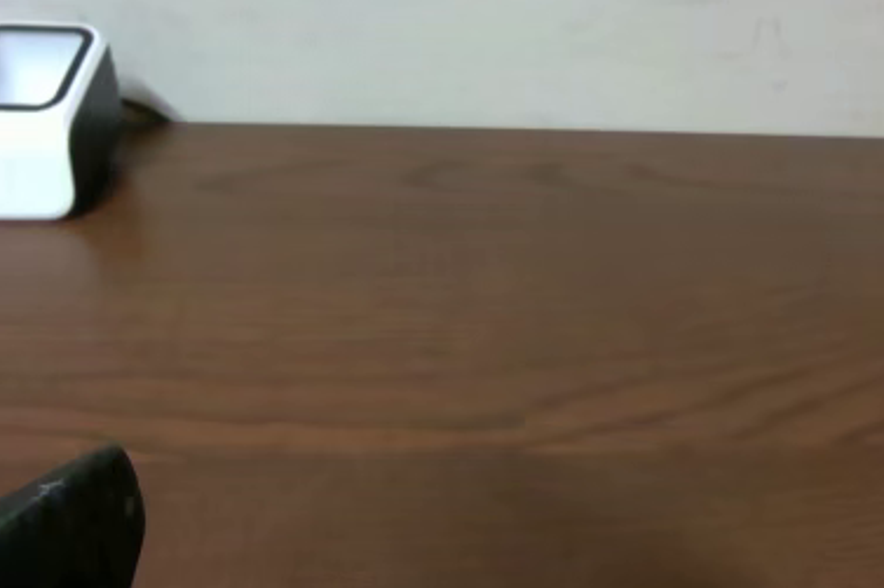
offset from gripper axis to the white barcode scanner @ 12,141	28 cm left, 5 cm down
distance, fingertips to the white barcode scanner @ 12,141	43 cm
